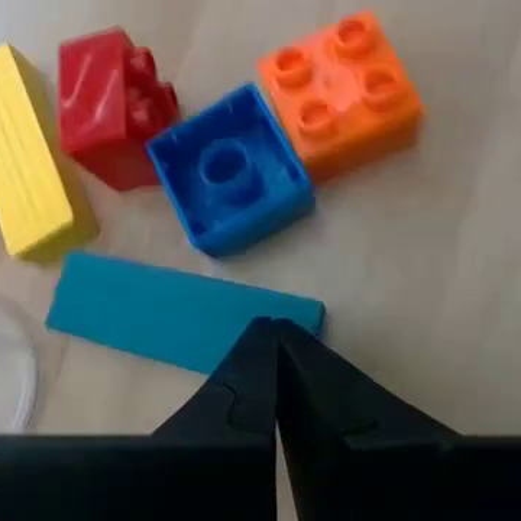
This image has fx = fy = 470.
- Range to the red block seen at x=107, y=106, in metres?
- 0.119 metres.
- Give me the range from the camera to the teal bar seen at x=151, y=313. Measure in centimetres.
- 12.6 centimetres.
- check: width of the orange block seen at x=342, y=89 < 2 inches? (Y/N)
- Y.
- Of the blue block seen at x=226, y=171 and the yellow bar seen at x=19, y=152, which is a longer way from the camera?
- The yellow bar.
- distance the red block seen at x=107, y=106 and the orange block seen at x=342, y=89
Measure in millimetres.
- 59 millimetres.
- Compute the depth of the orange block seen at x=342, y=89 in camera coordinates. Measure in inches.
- 4.5 inches.
